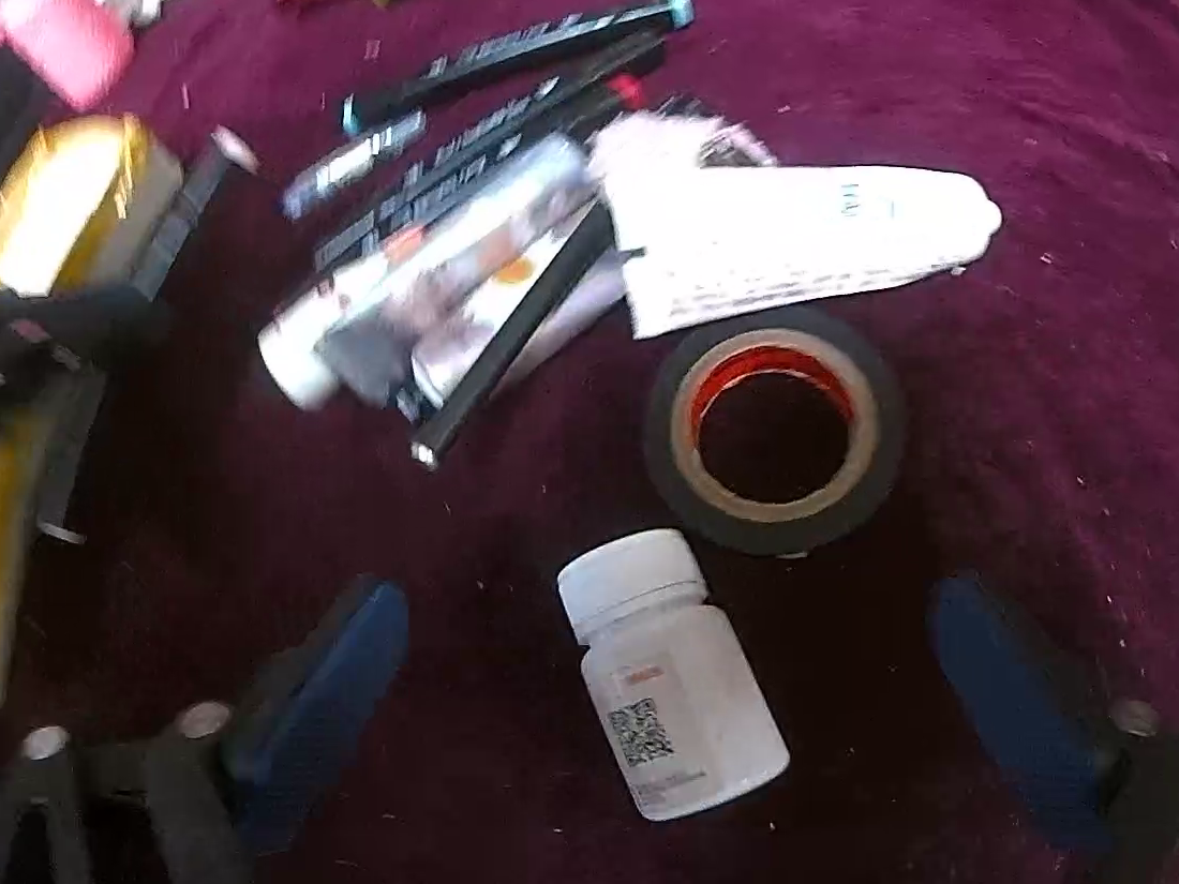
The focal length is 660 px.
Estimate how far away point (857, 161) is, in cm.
19.2
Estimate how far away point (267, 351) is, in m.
0.17
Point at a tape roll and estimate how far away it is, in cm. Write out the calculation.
Position in the image: (797, 342)
Opposite edges: (646, 460), (903, 409)
Size in the image = √((903 - 646)² + (460 - 409)²) = 262 px
Actual size ≈ 6.1 cm
Distance = focal length × actual size / size in the image = 660 × 6.1 / 262 = 15.4 cm
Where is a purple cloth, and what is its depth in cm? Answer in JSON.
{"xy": [1143, 438], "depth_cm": 14.2}
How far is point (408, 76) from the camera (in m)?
0.23
